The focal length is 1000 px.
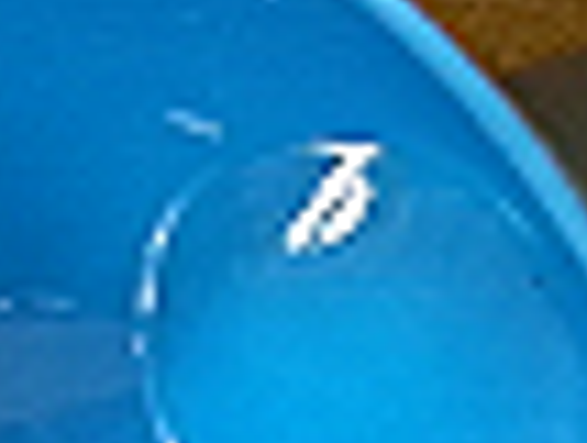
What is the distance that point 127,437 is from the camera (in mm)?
209

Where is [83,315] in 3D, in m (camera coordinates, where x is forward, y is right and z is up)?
(0.206, -0.039, -0.019)

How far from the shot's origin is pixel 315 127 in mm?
167

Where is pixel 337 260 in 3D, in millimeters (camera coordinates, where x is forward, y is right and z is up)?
(178, 8, -7)

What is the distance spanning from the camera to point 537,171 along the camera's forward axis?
9.9 cm

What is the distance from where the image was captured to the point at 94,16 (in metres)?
0.160

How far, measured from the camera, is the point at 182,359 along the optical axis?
0.672 ft

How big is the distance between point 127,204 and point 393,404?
0.062m

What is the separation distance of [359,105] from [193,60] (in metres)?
0.027

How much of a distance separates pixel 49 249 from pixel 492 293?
0.282ft

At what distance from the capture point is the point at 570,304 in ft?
0.460

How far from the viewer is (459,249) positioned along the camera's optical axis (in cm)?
15.9

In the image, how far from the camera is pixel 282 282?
0.614ft

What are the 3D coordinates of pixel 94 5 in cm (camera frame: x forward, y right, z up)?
(15.8, -2.8, 3.1)

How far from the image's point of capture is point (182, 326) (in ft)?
0.668
